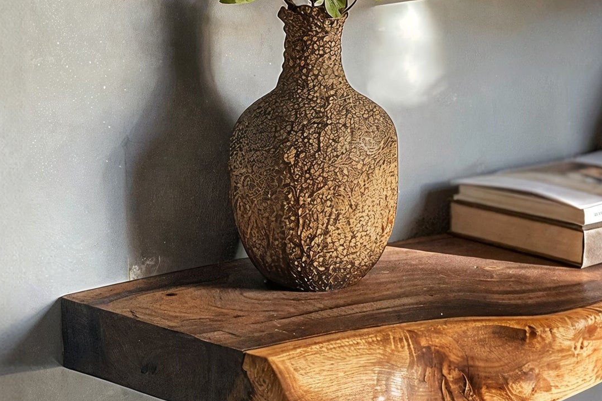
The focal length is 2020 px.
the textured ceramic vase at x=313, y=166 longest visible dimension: 0.2 m
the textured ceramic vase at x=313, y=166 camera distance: 1.6 m
